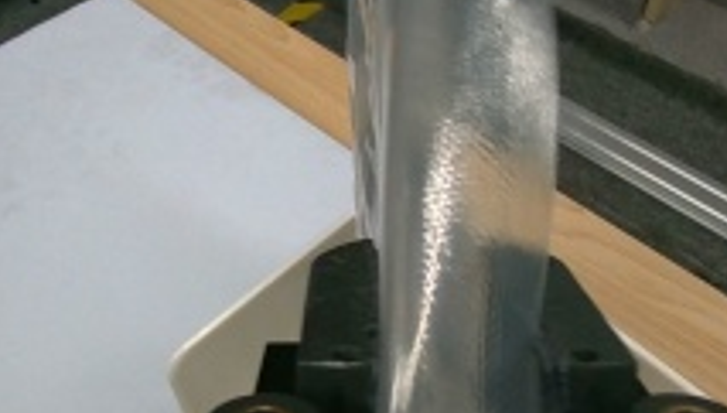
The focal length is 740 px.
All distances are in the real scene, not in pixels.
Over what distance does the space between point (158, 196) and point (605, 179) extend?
3.093ft

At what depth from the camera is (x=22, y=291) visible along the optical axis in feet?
1.267

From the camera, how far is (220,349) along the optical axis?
27.3cm

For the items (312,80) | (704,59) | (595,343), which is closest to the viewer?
(595,343)

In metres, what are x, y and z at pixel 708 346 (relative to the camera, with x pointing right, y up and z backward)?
(0.175, -0.071, -0.371)

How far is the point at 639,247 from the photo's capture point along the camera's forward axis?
41.0 centimetres

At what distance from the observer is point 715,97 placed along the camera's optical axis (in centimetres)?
129.9

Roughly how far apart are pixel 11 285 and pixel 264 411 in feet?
1.188

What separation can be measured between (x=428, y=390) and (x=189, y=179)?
1.202ft

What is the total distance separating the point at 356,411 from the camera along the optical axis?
3.13 inches

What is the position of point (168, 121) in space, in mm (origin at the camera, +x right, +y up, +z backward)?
(-119, 52, -459)

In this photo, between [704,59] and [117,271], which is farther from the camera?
[704,59]

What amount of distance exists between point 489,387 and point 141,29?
19.11 inches

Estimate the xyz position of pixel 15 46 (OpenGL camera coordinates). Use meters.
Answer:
(-0.235, 0.108, -0.509)

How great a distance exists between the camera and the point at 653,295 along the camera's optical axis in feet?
1.283

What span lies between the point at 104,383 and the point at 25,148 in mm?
174

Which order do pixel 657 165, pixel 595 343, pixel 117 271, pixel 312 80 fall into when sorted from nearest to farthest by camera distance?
1. pixel 595 343
2. pixel 117 271
3. pixel 312 80
4. pixel 657 165

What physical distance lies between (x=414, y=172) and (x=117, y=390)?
302 mm

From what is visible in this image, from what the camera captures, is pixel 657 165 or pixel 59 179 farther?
pixel 657 165

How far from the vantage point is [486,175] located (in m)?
0.087

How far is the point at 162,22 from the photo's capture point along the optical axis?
20.41 inches

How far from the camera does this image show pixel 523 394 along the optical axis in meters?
0.081

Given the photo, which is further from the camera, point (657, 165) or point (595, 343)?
point (657, 165)
